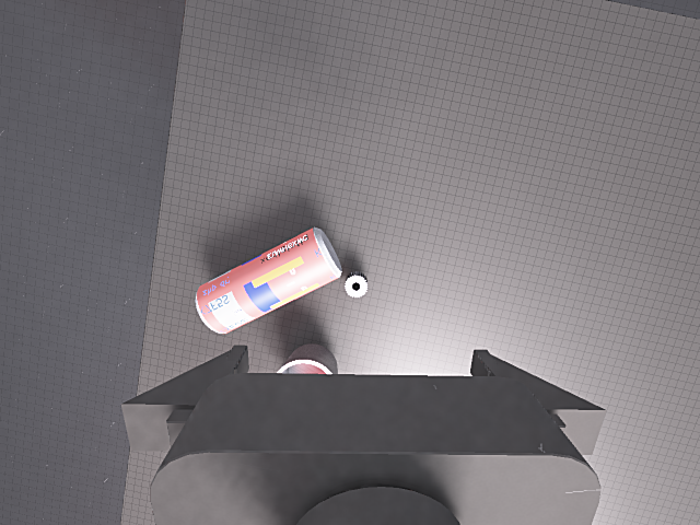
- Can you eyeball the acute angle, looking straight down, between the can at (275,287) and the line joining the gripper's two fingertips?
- 28 deg
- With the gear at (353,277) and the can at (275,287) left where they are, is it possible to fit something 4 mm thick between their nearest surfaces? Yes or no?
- yes
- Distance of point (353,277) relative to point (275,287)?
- 75 mm
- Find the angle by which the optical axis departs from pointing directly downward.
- 8 deg
